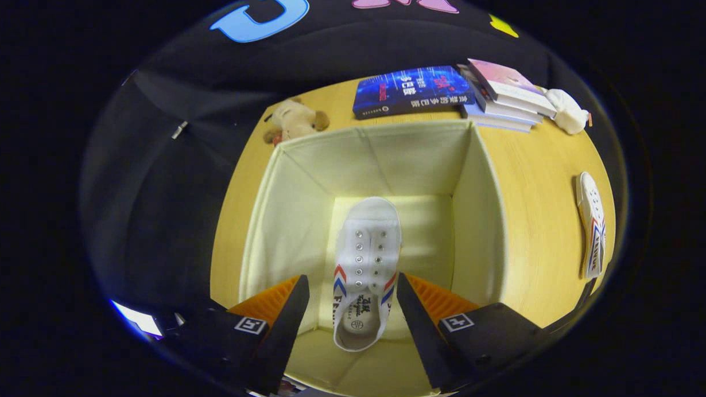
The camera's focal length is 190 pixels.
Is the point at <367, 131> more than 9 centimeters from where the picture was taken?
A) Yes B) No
A) Yes
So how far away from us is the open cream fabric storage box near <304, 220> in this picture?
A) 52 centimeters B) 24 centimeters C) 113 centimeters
B) 24 centimeters
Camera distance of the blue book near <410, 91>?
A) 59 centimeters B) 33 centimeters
B) 33 centimeters
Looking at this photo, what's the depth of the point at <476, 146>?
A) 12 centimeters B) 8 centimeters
A) 12 centimeters
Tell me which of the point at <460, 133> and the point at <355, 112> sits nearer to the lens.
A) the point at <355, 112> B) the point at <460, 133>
B) the point at <460, 133>
